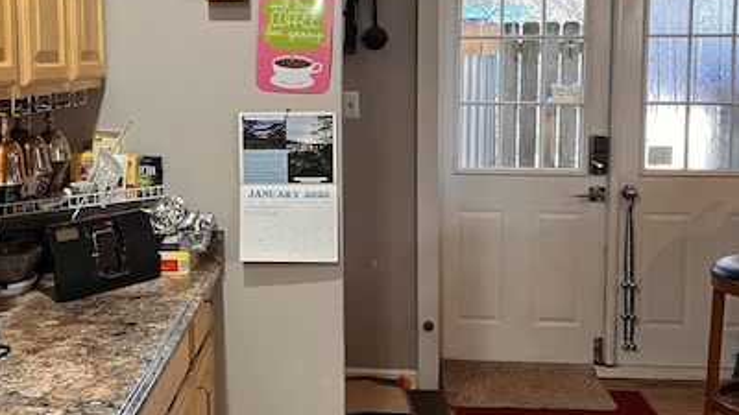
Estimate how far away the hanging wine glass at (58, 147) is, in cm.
242.2
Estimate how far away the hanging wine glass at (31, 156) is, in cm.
224.0
